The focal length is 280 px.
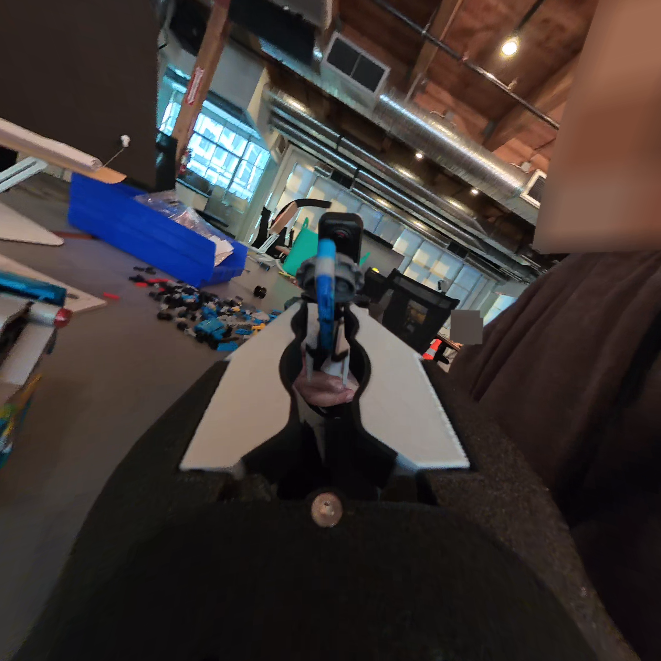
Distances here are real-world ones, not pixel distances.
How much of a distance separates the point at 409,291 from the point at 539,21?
9.271 feet

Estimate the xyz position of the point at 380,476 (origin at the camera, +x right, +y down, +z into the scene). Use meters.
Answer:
(0.013, 0.038, 0.073)

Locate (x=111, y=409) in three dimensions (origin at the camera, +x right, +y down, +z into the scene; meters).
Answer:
(-0.169, 0.061, 0.214)

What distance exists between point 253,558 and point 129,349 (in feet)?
1.03

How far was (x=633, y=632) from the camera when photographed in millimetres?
160

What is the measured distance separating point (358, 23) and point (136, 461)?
15.463ft

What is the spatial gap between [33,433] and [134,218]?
47.4 centimetres

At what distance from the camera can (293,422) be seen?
0.239 feet

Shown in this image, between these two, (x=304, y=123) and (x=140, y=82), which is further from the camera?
(x=304, y=123)

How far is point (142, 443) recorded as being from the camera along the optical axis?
6.8 cm

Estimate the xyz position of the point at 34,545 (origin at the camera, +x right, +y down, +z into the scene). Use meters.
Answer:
(-0.138, 0.100, 0.129)

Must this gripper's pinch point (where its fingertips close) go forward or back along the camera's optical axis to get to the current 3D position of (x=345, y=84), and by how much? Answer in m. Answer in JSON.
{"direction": "forward", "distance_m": 2.911}

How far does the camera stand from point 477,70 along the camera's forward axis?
239.9 centimetres

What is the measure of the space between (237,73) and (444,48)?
146.19 inches

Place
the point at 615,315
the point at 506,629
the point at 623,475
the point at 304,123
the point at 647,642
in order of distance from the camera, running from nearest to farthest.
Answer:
the point at 506,629 < the point at 647,642 < the point at 623,475 < the point at 615,315 < the point at 304,123

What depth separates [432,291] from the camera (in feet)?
5.01

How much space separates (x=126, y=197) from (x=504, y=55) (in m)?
3.90

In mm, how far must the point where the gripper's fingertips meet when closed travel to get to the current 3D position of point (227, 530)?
117

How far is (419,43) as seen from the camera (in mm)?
3010

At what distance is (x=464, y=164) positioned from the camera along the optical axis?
11.116 ft

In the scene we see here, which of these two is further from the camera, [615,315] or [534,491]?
[615,315]

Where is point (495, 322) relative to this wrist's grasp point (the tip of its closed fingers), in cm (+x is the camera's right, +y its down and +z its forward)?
(22.9, 0.3, 23.1)

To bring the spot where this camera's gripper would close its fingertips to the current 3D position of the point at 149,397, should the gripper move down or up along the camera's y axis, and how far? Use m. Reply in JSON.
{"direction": "down", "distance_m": 0.073}

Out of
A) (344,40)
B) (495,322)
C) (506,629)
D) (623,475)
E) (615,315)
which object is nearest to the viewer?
(506,629)

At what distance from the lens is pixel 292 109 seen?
15.779 feet

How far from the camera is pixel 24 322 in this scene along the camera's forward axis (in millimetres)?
105
